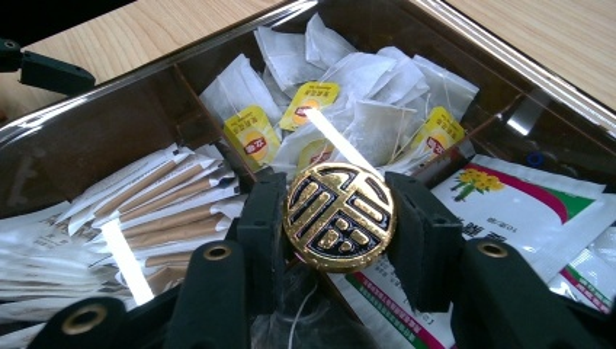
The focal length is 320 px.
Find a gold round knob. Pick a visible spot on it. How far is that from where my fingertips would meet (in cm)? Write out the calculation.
Where the fingertips would meet: pixel (332, 192), depth ≈ 11.2 cm
Gold round knob: pixel (339, 217), depth ≈ 8.8 cm
Forward = object depth - fingertip depth = 8.8 - 11.2 = -2.4 cm
Right of the fingertips ≈ 0.0 cm
Down from the fingertips ≈ 0.5 cm
Straight-line distance = √(forward² + right² + down²) = √((-2.4)² + 0.0² + 0.5²) = 2.5 cm
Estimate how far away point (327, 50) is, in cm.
19.0
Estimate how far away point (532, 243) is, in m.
0.117
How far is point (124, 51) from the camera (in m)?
0.266
